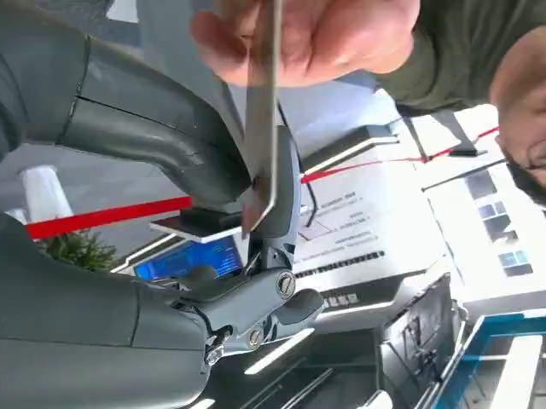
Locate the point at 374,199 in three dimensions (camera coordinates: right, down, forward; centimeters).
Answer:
(141.1, -6.5, 530.6)

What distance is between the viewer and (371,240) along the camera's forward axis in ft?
17.766

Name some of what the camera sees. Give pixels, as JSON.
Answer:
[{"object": "card", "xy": [263, 112]}]

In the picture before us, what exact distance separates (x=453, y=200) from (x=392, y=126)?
1.422 meters

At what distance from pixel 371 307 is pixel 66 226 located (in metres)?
5.143

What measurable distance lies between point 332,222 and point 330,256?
54.6cm

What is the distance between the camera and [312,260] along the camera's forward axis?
607.1 centimetres

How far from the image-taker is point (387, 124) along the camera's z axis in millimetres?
5680

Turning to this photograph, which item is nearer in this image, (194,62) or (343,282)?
(194,62)

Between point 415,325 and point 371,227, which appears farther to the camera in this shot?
point 371,227

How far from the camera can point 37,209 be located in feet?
8.476

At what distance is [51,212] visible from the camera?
260.1 cm

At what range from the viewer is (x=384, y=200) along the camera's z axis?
523.2cm

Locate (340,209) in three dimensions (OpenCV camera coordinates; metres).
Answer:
(1.003, 0.071, 5.613)

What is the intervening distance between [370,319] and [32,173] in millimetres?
4822

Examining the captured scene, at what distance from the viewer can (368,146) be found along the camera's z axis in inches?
206.87

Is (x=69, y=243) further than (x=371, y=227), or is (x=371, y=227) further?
(x=371, y=227)

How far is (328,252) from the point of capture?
5885 mm
